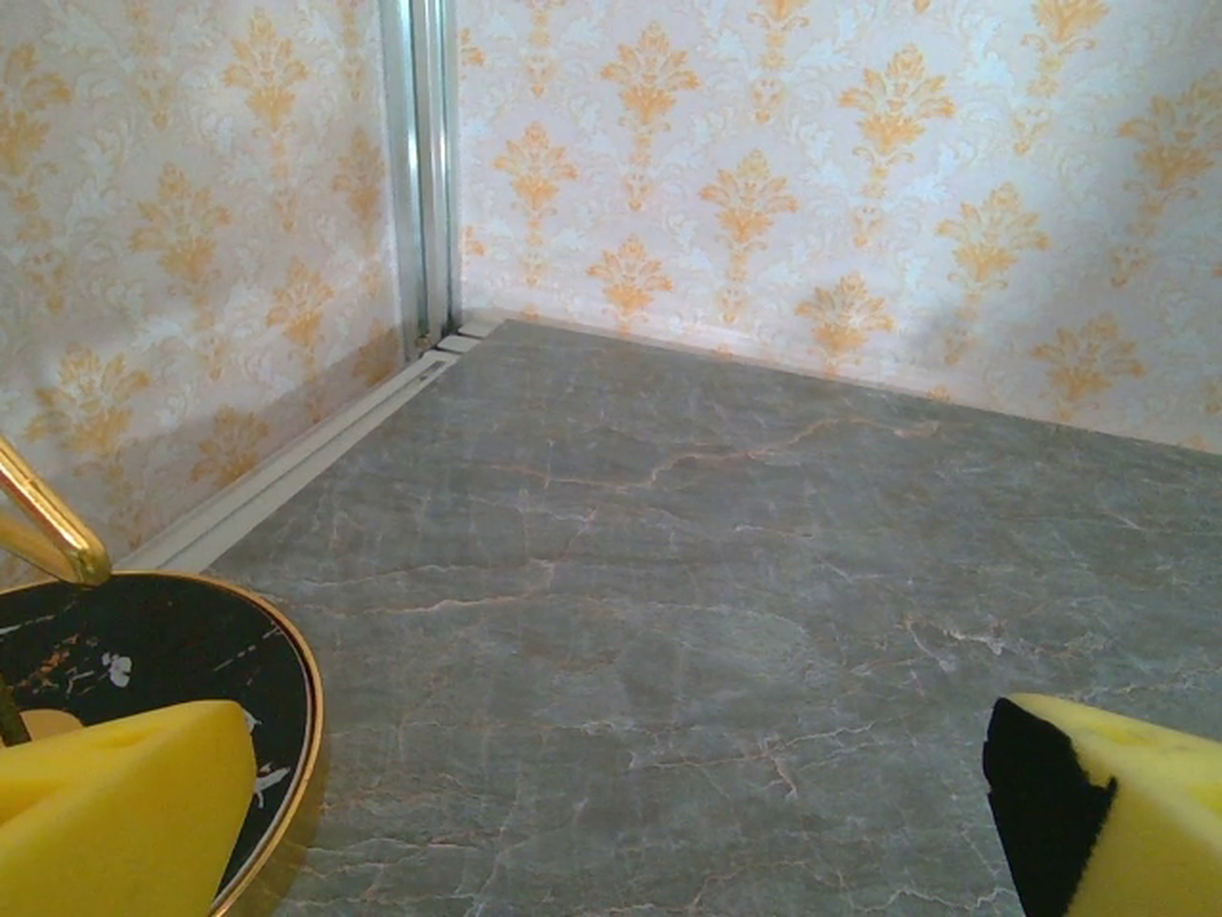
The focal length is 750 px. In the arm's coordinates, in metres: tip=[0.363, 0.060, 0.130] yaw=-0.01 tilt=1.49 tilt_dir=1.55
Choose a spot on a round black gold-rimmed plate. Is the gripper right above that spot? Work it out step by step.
Round black gold-rimmed plate: pixel (174, 660)
Going straight down, the gripper lands: below the picture
Offset right in the picture ≈ -0.123 m
Offset up in the picture ≈ 0.100 m
Picture right, in the arm's axes = (cos(yaw), sin(yaw)) = (cos(-0.01), sin(-0.01)) = (1.000, -0.010)
Picture up, in the arm's axes = (-sin(yaw), cos(yaw)) = (0.010, 1.000)
Move = offset right × picture right + offset up × picture up = -0.123 × (1.000, -0.010) + 0.100 × (0.010, 1.000) = (-0.122, 0.101) m
New position = tip + move = (0.363, 0.060) + (-0.122, 0.101) = (0.241, 0.161) m
Length of the move = √((-0.122)² + 0.101²) = 0.158 m
Lined up (within 0.02 m)? 0.158 ≥ 0.02, so no
